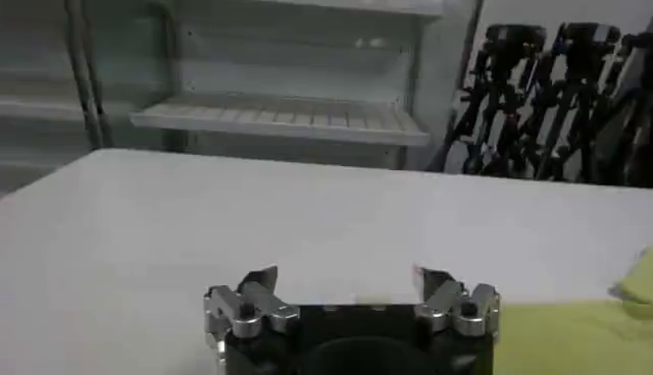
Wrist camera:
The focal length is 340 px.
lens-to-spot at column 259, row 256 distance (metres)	0.345
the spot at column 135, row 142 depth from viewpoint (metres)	1.056
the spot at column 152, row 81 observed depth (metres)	1.156
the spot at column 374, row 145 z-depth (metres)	1.367
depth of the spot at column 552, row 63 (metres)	1.063
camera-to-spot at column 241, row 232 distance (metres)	0.380
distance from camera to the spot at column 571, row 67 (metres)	1.129
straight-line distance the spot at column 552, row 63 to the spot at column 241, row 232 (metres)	1.155
